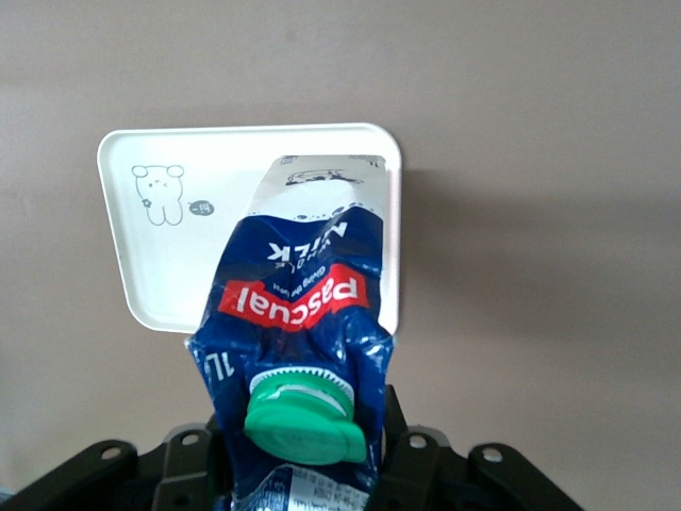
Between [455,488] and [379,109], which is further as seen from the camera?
[379,109]

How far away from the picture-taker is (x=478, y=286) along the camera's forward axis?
392mm

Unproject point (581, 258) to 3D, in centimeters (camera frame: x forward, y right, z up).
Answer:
(36.4, 21.2, -0.1)

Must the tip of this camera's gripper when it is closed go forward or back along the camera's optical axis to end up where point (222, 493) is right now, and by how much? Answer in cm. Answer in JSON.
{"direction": "back", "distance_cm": 4.2}

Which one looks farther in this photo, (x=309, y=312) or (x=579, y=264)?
(x=579, y=264)

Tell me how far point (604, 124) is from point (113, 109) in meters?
0.452

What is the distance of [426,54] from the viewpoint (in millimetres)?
339

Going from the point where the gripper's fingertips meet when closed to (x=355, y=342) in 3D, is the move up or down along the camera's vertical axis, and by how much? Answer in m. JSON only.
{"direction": "up", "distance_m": 0.037}

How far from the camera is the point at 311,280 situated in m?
0.132

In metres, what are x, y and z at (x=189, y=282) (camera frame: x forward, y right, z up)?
(0.458, -0.171, -0.028)

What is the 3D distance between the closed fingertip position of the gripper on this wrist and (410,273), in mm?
253

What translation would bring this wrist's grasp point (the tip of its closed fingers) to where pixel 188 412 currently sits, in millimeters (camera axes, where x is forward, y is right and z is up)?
(357, -185, -138)

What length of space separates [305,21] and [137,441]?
556mm

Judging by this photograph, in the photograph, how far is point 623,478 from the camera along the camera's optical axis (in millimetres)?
424

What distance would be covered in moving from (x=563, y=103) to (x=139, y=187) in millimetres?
409

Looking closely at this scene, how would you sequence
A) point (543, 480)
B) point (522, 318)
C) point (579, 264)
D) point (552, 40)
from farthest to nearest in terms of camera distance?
point (522, 318), point (579, 264), point (552, 40), point (543, 480)

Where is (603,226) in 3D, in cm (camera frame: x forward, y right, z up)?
(35.2, 22.5, 2.7)

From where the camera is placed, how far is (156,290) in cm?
47.0

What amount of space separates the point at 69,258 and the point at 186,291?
15.3 centimetres

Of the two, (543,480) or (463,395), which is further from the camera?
(463,395)

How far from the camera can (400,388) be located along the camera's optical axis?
0.444 meters

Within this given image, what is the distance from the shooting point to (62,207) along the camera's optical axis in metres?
0.462

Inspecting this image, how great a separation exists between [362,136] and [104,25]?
0.881ft

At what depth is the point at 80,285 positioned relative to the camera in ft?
1.615

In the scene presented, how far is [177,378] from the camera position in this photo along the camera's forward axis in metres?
0.506

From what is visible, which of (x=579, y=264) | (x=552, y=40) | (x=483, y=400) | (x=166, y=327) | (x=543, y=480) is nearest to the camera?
(x=543, y=480)

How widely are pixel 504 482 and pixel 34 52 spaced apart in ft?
1.756
